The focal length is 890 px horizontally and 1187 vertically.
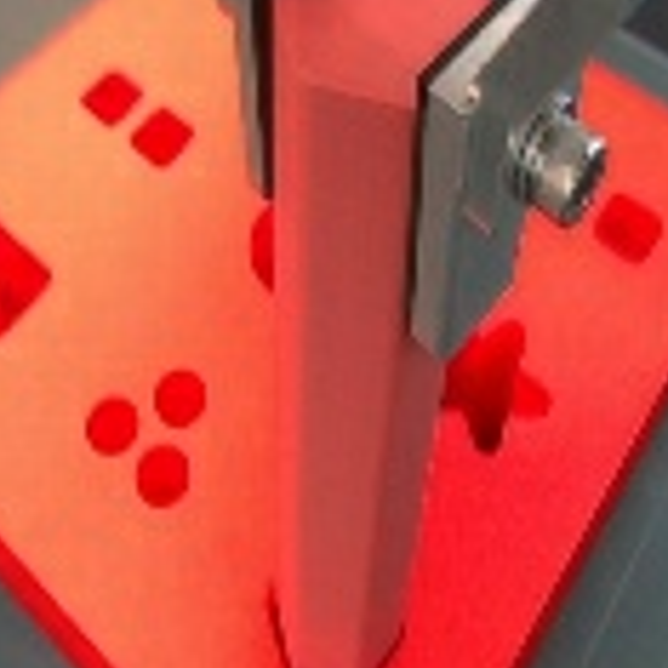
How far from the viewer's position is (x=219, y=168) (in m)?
0.300

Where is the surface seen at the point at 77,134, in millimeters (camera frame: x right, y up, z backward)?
(-88, 51, -306)

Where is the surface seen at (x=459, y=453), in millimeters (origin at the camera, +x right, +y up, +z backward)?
(35, -25, -249)

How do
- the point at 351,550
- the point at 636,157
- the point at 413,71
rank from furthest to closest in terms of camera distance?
the point at 636,157, the point at 351,550, the point at 413,71

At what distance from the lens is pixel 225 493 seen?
0.793 feet

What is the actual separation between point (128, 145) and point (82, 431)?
0.087m

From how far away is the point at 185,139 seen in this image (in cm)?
31.4

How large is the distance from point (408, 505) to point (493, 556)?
0.057 metres

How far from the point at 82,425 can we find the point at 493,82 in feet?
0.553

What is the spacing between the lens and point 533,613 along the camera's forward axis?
0.746 feet

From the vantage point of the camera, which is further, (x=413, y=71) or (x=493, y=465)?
(x=493, y=465)

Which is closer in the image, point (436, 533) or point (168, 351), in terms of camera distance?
point (436, 533)

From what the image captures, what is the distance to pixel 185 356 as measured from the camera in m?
0.263

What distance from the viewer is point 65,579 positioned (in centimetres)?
22.9

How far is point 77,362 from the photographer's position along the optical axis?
0.261 m

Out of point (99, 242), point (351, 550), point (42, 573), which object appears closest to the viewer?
point (351, 550)

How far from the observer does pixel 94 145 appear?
0.304 m

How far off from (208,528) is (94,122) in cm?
12.8

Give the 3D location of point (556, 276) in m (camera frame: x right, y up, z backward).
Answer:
(0.069, 0.013, -0.280)

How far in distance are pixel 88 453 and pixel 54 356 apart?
0.029 metres

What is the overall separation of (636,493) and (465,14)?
0.200 meters

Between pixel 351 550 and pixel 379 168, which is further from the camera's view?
pixel 351 550

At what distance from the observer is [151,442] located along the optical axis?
0.249 meters
